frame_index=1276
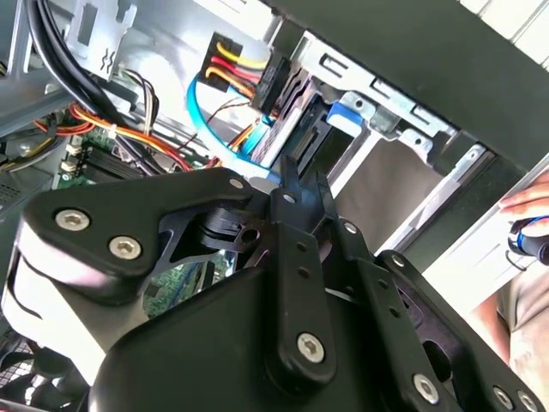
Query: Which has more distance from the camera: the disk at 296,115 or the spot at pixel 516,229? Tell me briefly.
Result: The spot at pixel 516,229 is farther.
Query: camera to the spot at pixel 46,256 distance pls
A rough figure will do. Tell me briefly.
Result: Its depth is about 7 cm.
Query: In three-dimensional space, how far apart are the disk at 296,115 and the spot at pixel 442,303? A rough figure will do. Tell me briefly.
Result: 11 cm or so.
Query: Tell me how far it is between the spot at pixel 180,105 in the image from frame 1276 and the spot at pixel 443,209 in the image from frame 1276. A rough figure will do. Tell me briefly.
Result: I get 25 cm.
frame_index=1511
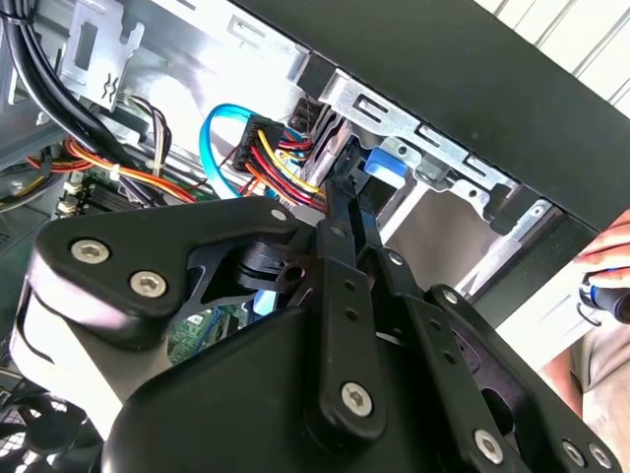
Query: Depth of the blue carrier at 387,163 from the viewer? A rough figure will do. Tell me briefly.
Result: Estimated at 15 cm.
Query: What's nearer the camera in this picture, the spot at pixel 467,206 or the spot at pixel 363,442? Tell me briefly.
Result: The spot at pixel 363,442 is nearer the lens.
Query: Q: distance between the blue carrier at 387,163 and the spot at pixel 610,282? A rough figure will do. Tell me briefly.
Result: Approximately 30 cm.
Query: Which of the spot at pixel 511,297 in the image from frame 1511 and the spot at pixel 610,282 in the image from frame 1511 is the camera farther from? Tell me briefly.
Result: Looks like the spot at pixel 610,282 in the image from frame 1511.
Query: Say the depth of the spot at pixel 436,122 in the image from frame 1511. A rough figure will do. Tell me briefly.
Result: Close to 13 cm.
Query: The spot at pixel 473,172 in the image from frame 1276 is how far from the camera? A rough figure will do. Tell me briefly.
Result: Roughly 16 cm from the viewpoint.
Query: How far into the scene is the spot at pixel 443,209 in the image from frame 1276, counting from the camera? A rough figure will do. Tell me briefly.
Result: That's 17 cm.
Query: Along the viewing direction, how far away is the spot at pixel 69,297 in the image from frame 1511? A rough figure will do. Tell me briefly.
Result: 7 cm from the camera.
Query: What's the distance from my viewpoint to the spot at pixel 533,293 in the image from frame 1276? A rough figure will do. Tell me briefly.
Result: Looks like 51 cm.
